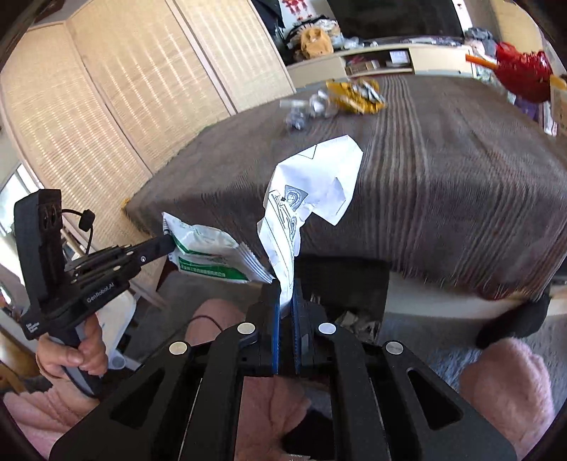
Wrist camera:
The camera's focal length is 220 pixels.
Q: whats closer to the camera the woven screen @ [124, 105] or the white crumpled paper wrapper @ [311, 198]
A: white crumpled paper wrapper
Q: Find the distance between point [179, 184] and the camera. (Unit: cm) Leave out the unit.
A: 41
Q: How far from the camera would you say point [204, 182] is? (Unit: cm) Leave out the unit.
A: 35
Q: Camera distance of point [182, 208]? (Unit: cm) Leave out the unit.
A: 35
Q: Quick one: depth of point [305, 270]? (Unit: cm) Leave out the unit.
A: 34
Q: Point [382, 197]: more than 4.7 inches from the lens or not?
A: yes
